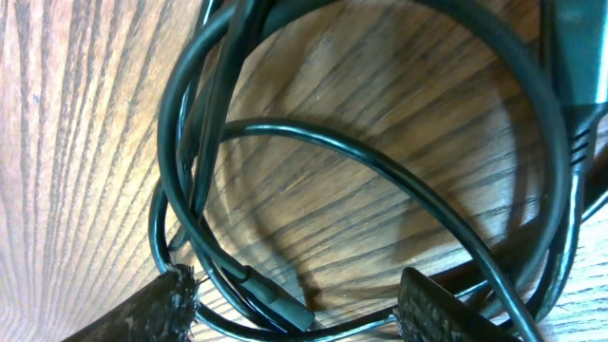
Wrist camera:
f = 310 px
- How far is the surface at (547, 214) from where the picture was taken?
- 7.9 cm, roughly.
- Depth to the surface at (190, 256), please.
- It's 14.7 cm away.
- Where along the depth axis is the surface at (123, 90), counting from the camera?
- Around 11.6 cm.
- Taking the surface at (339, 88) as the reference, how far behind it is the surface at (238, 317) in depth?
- It's 7.0 cm deeper.
